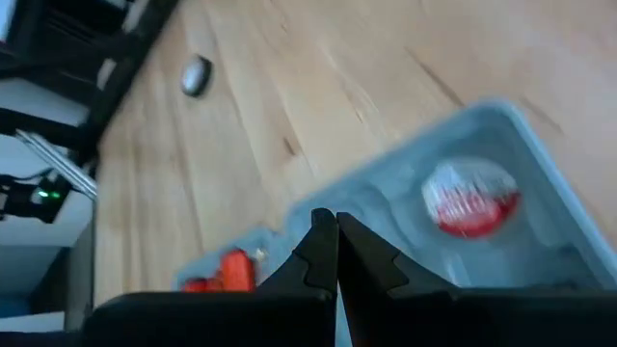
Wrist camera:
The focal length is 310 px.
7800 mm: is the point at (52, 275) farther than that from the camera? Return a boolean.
false
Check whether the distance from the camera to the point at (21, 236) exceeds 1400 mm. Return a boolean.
true
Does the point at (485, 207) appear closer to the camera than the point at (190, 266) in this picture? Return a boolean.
true
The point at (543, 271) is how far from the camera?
~112 mm
